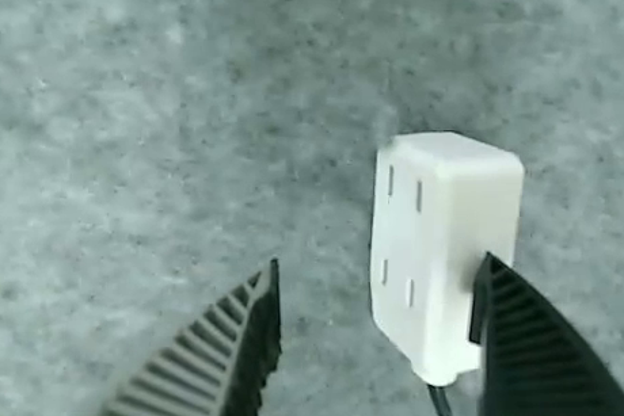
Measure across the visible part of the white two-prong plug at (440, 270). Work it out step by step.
Physical size ≈ 5.5 cm
Edges: (430, 383), (453, 134)
Size in the image = √((453 - 430)² + (383 - 134)²) = 250 px
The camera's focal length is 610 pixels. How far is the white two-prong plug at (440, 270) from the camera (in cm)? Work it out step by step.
Distance = focal length × physical size / size in the image = 610 × 5.5 / 250 = 13.4 cm
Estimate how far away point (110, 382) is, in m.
0.152
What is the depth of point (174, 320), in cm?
14.9
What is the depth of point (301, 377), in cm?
15.6
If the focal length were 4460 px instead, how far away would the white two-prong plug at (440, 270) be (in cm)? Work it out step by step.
Distance = focal length × physical size / size in the image = 4460 × 5.5 / 250 = 98.1 cm
